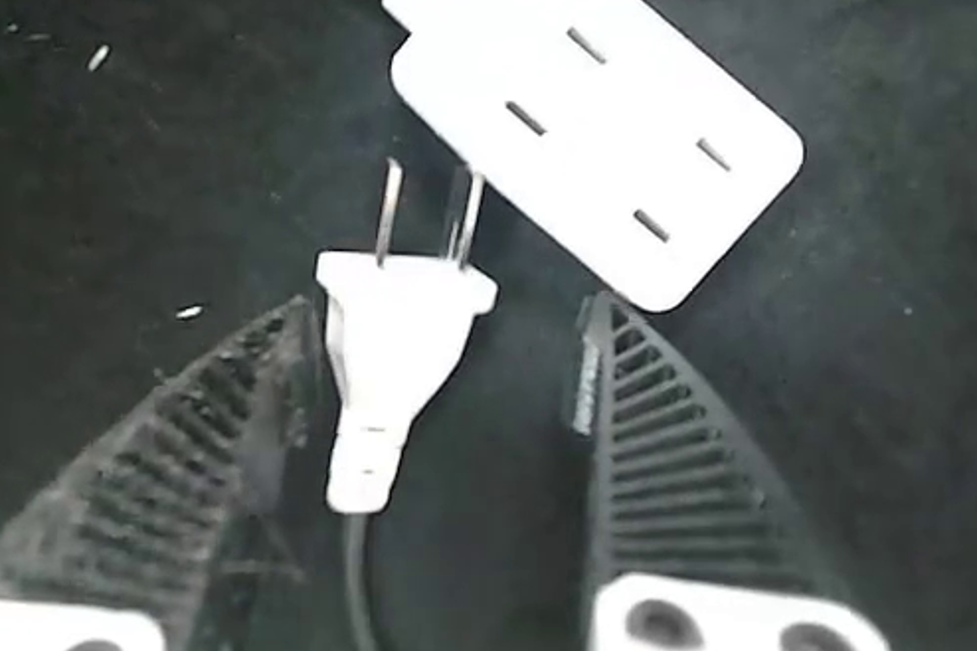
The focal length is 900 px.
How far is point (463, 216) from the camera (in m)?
0.13
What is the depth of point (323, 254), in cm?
13.4
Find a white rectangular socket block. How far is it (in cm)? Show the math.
Location: (598, 119)
Endpoints: (498, 189), (651, 10)
Apparent size = sqrt((651 - 498)^2 + (189 - 10)^2) = 235 px
True size ≈ 3.0 cm
Depth = focal length * true size / apparent size = 900 * 3.0 / 235 = 11.5 cm
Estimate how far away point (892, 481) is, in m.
0.14
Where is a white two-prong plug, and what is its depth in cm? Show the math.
Location: (404, 311)
Endpoints: (328, 339), (470, 333)
Apparent size = sqrt((470 - 328)^2 + (339 - 333)^2) = 142 px
True size ≈ 2.1 cm
Depth = focal length * true size / apparent size = 900 * 2.1 / 142 = 13.3 cm
